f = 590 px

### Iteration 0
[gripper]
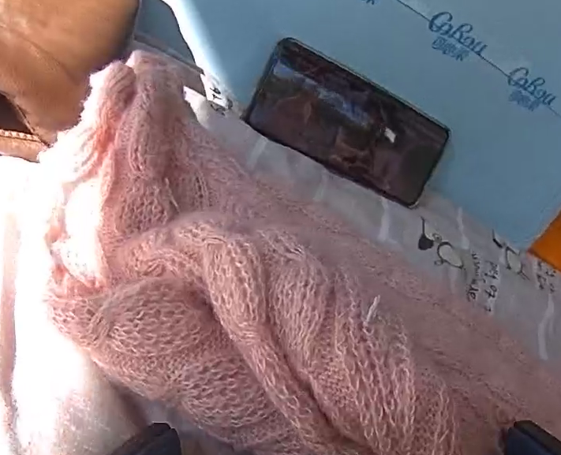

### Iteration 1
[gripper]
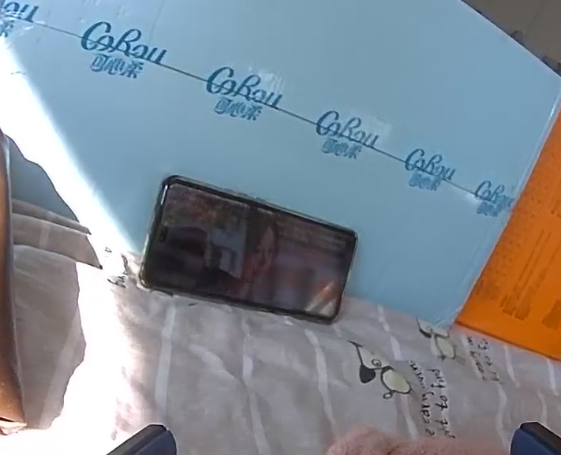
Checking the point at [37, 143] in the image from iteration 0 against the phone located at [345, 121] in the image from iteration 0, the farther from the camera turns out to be the phone located at [345, 121] in the image from iteration 0.
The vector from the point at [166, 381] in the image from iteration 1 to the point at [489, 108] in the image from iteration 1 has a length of 351 millimetres.
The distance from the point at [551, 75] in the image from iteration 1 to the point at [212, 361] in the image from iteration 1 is 395 millimetres.
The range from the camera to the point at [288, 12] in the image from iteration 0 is 400 millimetres.
